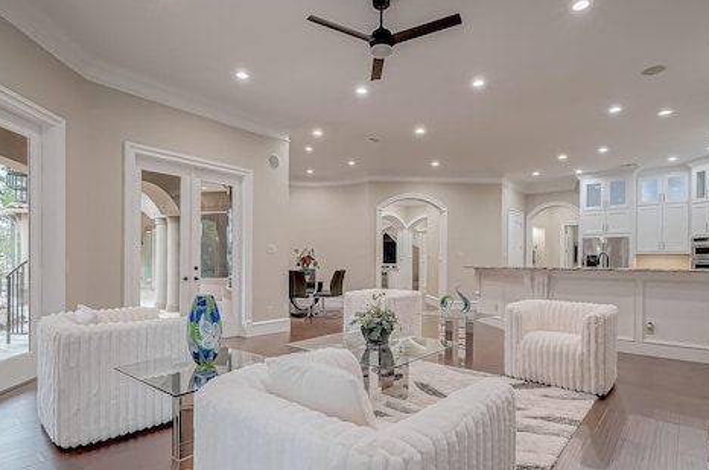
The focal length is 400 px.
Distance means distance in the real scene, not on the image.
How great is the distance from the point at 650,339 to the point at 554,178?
18.4ft

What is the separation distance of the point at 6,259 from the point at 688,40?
618cm

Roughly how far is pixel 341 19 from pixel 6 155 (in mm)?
3034

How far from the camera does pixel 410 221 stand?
12469 mm

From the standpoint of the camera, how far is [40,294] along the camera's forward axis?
366cm

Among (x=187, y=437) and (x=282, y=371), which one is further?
(x=187, y=437)

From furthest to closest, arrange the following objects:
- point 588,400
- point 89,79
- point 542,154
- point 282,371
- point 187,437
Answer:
point 542,154, point 89,79, point 588,400, point 187,437, point 282,371

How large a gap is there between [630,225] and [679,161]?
1.37 m

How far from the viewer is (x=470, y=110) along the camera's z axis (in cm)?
538

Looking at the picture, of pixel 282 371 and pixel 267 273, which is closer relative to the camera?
pixel 282 371

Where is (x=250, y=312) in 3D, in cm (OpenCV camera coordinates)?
(-148, 112, 565)

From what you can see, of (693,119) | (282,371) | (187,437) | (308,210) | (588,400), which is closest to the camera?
(282,371)

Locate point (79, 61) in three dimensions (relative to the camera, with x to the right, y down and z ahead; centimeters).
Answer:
(-269, -168, 404)

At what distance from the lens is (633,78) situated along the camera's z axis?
440 centimetres

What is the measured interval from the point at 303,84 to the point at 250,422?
4.19m

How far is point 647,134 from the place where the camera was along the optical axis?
20.5 ft

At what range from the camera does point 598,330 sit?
3.29 metres

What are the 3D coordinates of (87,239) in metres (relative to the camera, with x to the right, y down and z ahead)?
(-2.73, 0.06, 4.11)

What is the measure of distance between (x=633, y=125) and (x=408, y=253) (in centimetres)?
692

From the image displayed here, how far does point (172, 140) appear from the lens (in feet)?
16.1

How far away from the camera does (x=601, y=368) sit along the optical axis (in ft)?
10.8

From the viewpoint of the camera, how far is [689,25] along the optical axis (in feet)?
11.3

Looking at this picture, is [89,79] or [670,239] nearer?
[89,79]
